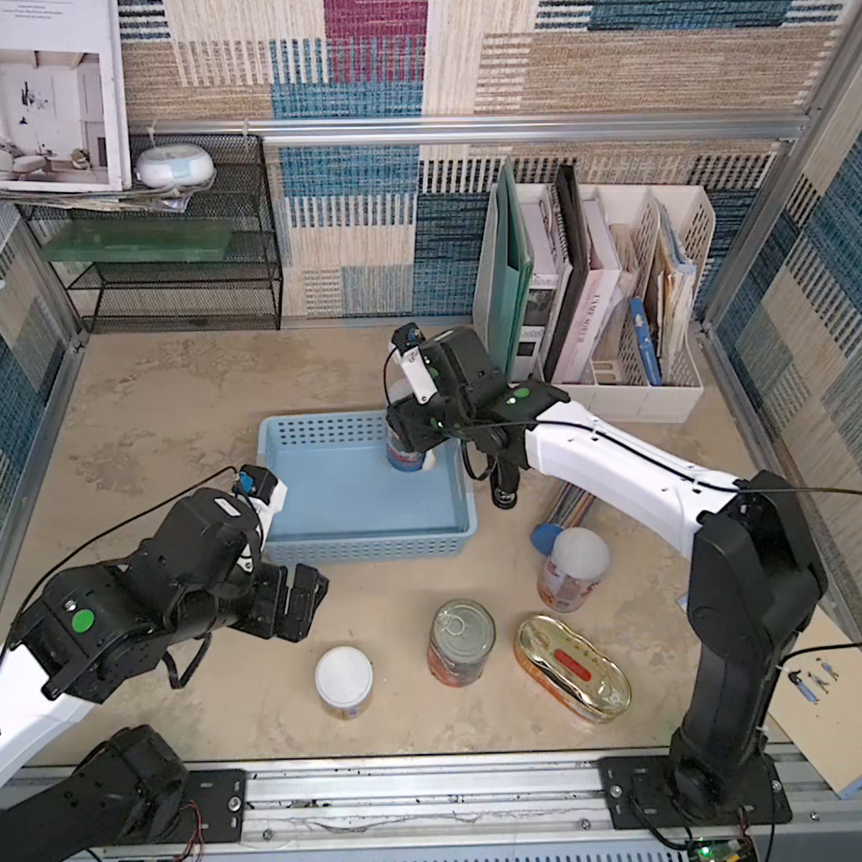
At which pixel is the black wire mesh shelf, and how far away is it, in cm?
(240, 291), 121.4 cm
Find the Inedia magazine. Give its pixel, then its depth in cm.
(46, 50), 78.3 cm
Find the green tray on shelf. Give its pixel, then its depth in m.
(170, 240), 1.036 m
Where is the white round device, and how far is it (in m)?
(168, 164), 0.870 m
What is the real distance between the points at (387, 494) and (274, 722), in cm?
35.6
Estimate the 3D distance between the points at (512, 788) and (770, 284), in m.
0.868
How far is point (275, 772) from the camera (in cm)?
78.7
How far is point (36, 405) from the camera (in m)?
1.154
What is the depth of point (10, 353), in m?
1.065
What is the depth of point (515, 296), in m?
0.890
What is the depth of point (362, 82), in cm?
92.7
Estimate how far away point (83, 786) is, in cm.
60.2
